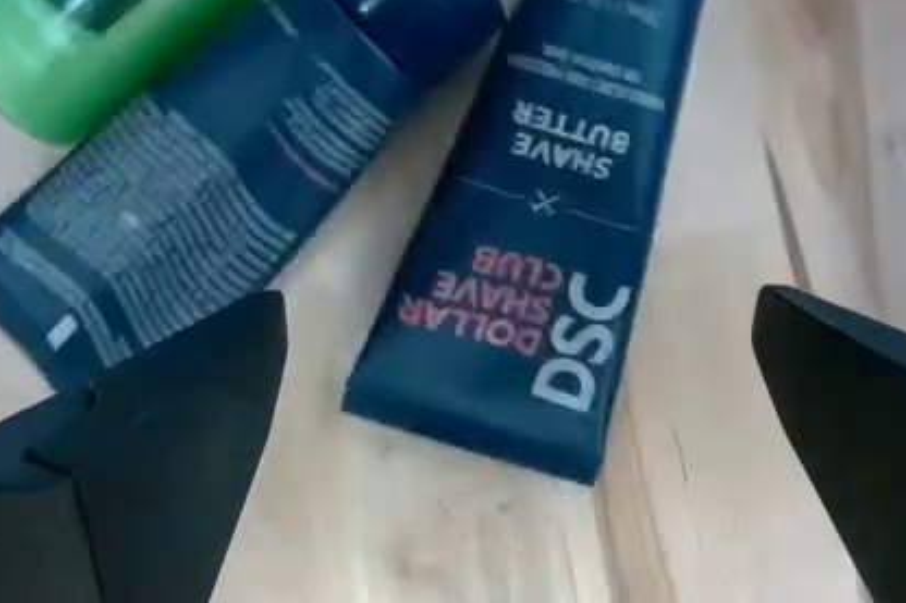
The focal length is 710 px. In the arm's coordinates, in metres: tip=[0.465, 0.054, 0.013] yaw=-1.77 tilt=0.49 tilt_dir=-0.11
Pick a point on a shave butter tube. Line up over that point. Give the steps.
Shave butter tube: pixel (488, 366)
Spot straight below the gripper: (535, 327)
Offset right in the image ≈ -0.008 m
Offset up in the image ≈ -0.007 m
Image right, in the arm's axes = (cos(yaw), sin(yaw)) = (cos(-1.77), sin(-1.77)) = (-0.198, -0.980)
Image up, in the arm's axes = (-sin(yaw), cos(yaw)) = (0.980, -0.198)
Move = offset right × image right + offset up × image up = -0.008 × (-0.198, -0.980) + (-0.007) × (0.980, -0.198) = (-0.005, 0.009) m
Target = tip + move = (0.465, 0.054) + (-0.005, 0.009) = (0.460, 0.063) m
Distance to move = √((-0.005)² + 0.009²) = 0.010 m
Lined up already (within 0.02 m)? 0.010 < 0.02, so yes
